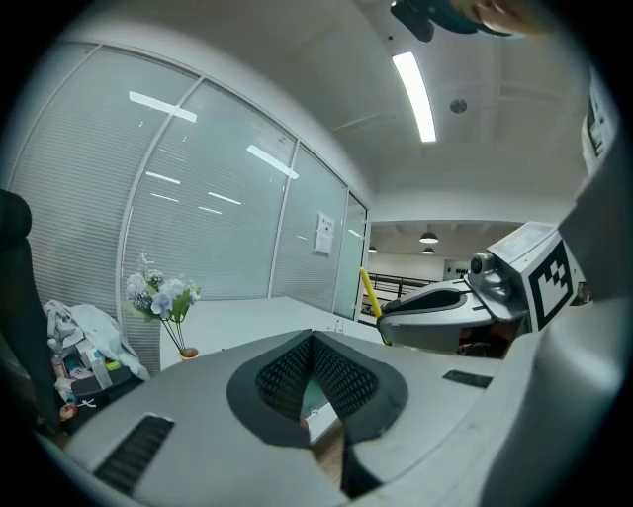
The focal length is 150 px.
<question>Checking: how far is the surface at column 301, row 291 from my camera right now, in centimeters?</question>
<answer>160.5 centimeters from the camera.</answer>
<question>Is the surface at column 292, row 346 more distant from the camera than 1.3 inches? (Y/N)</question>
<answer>Y.</answer>
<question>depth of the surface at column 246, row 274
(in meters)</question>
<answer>Estimated at 1.116 meters.</answer>
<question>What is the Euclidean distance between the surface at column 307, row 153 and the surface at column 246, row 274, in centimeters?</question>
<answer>Approximately 144.1 centimeters.</answer>
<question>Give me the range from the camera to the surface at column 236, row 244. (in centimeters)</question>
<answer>Roughly 104.3 centimeters.</answer>
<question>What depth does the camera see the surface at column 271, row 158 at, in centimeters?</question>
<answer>The depth is 119.3 centimeters.</answer>
